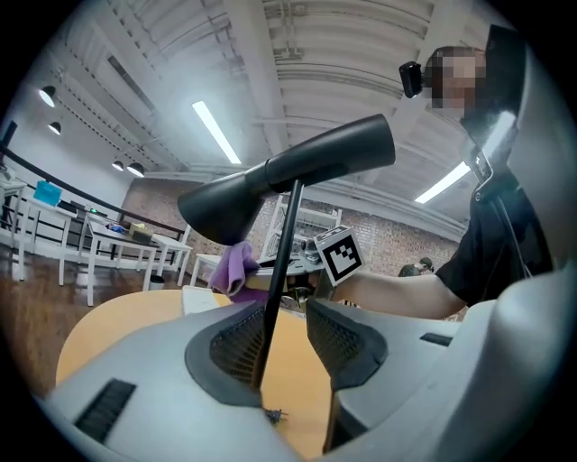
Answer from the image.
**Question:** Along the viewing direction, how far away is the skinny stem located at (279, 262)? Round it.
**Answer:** 0.1 metres

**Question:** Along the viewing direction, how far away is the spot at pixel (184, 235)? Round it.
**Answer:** 2.6 metres

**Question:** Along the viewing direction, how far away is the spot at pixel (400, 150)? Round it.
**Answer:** 1.5 metres

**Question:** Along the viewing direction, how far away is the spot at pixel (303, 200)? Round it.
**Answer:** 2.7 metres

